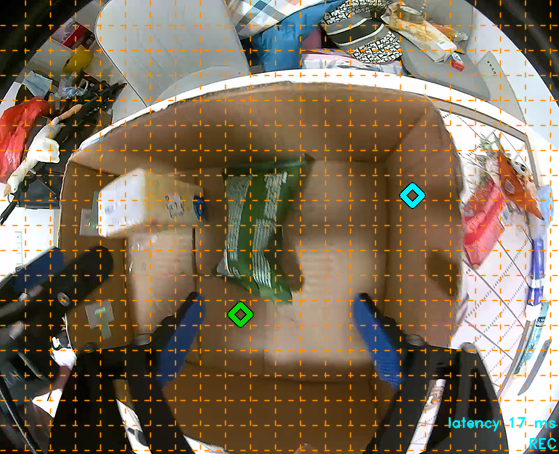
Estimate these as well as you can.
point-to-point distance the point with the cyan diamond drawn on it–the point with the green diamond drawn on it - 8 inches
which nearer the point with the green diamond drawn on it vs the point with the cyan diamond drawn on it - The point with the cyan diamond drawn on it
